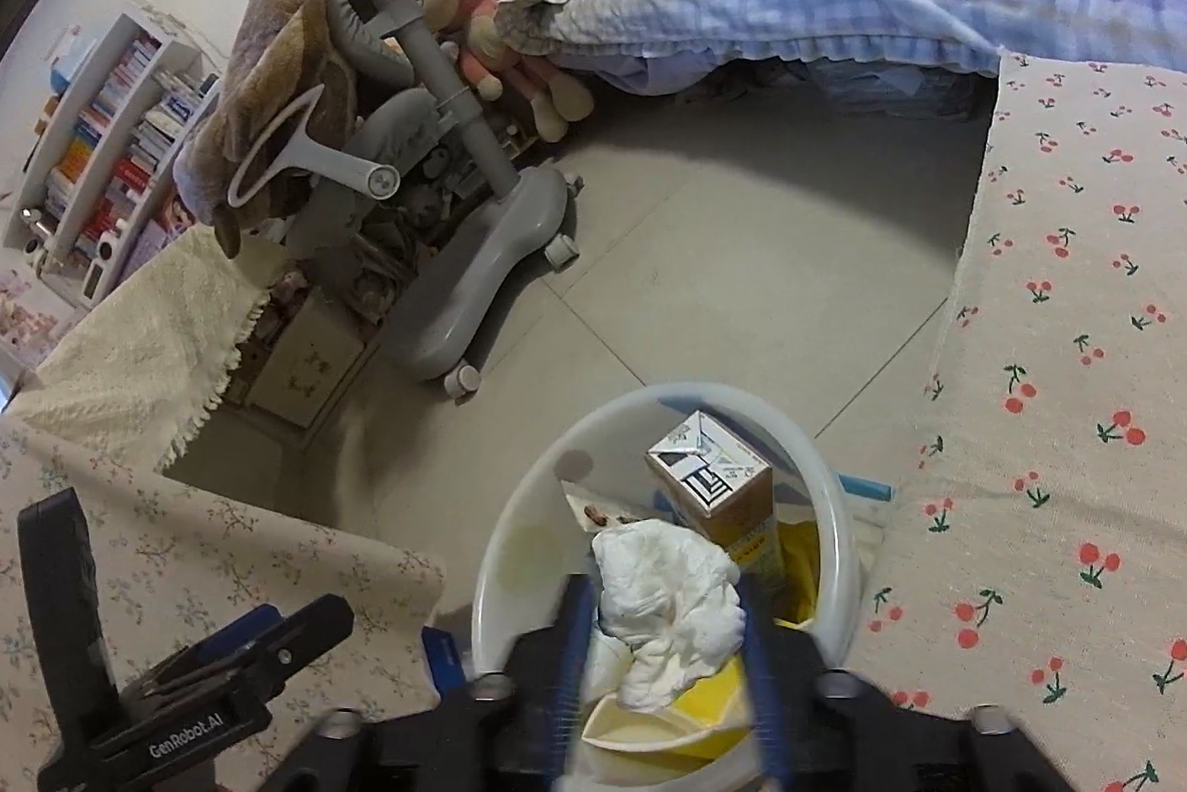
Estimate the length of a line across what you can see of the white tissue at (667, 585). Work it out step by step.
Real span ≈ 4.2 cm
Edges: (660, 521), (681, 692)
Span in the image = sqrt((681 - 660)^2 + (692 - 521)^2) = 172 px
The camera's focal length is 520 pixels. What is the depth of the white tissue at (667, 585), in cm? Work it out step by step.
Depth = focal length * real span / span in the image = 520 * 4.2 / 172 = 12.7 cm
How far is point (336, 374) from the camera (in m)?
1.355
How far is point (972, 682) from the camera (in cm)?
11.7
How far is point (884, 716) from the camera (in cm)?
6.8
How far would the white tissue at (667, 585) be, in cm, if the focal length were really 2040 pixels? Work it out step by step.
Depth = focal length * real span / span in the image = 2040 * 4.2 / 172 = 49.8 cm
